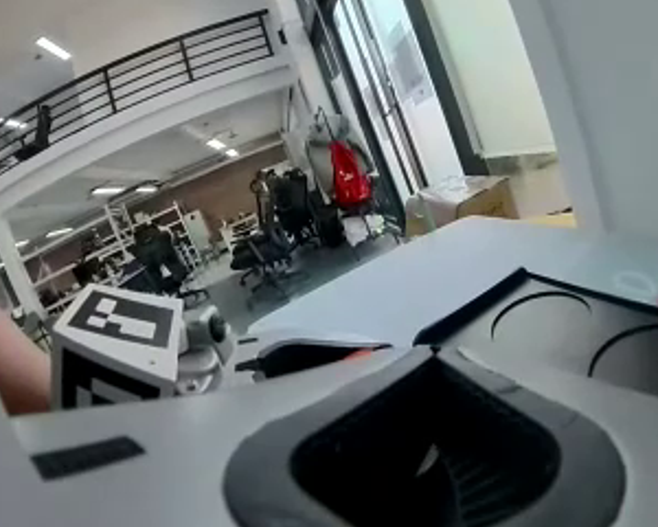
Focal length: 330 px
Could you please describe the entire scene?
The photo shows a spacious indoor work area seen at a tilt, with a white tabletop, a block bearing a black-and-white marker, and a dark, hollow-looking part in the foreground. Behind the table are black office chairs, shelving, a red item hanging among other belongings, and a cardboard box near tall windows. An upper level with a dark railing is visible at the upper left.
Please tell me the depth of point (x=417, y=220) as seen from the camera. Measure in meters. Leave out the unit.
1.50
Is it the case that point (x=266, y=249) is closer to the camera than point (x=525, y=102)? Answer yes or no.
no
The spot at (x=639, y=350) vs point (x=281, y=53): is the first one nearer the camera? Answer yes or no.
yes
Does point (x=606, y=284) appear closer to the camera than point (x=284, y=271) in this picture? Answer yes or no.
yes
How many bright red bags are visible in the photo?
One red bag.
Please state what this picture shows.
The picture shows a tilted view across a white table in a large indoor workspace, with a marker-covered block and dark gripper parts in the foreground and office chairs in the background.
